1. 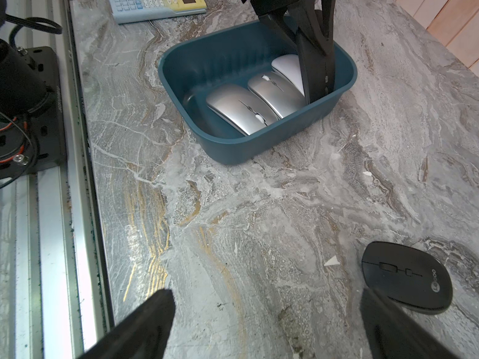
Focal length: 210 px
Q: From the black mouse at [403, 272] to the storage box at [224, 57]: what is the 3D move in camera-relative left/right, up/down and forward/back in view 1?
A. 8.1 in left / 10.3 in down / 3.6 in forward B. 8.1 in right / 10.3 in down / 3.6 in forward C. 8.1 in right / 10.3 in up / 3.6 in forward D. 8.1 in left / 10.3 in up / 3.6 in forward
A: D
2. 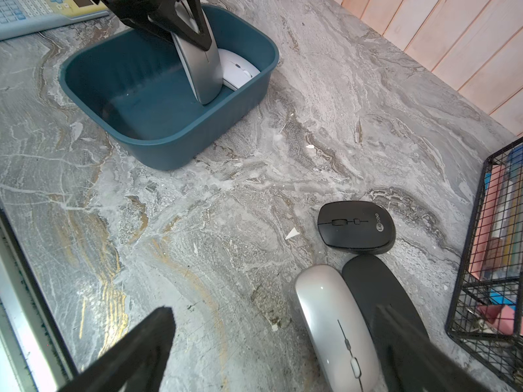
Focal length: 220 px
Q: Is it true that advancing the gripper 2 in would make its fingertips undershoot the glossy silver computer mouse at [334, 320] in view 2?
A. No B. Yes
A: B
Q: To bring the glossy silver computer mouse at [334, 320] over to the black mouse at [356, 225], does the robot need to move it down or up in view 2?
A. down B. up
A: B
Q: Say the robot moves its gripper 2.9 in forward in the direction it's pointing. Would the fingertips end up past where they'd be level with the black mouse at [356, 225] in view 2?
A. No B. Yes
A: A
